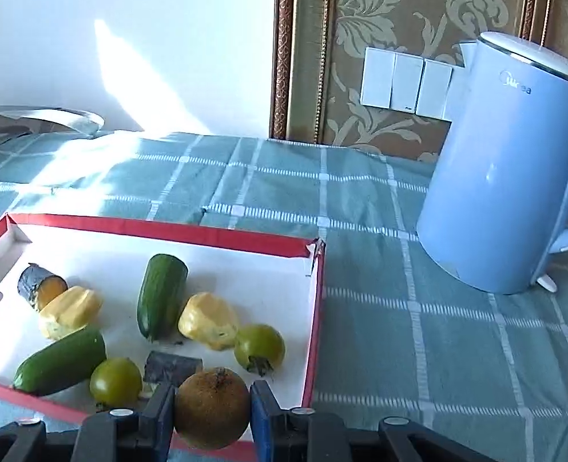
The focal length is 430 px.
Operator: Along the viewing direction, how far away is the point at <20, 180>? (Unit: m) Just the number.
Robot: 0.478
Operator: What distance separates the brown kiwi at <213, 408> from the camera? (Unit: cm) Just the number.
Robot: 12.0
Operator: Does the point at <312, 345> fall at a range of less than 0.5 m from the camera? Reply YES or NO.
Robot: YES
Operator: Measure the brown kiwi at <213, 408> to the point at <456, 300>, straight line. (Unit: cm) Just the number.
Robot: 31.6
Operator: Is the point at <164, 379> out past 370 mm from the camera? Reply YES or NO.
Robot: NO
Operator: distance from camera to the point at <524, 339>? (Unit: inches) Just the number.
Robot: 13.6
